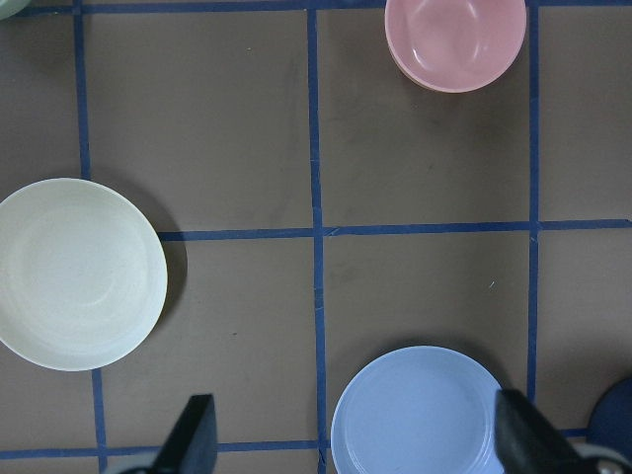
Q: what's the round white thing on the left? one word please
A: plate
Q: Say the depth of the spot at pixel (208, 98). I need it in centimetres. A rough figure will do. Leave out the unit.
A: 49
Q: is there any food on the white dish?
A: no, it's empty
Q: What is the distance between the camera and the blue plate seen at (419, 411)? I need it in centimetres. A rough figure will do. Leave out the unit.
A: 52
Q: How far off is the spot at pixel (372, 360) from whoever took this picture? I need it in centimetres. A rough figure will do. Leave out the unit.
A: 51
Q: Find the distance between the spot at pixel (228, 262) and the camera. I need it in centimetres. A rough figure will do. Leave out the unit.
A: 50
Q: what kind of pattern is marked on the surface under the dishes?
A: it has a grid of dark blue lines on it.
